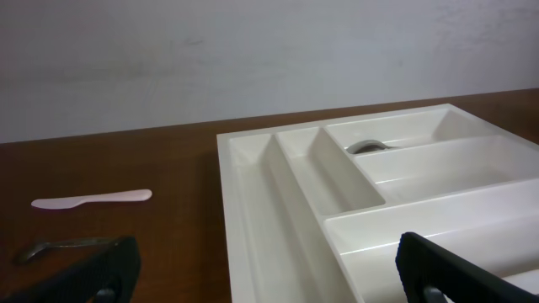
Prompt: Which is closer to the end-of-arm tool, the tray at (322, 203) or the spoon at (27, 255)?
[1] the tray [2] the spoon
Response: 1

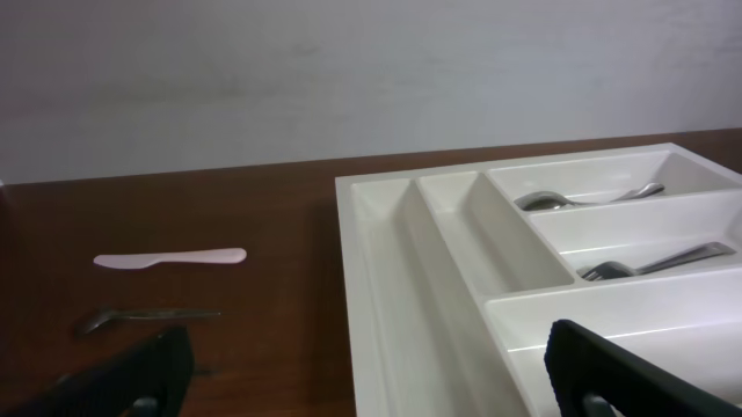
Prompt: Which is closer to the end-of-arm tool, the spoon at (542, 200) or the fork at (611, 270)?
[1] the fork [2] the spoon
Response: 1

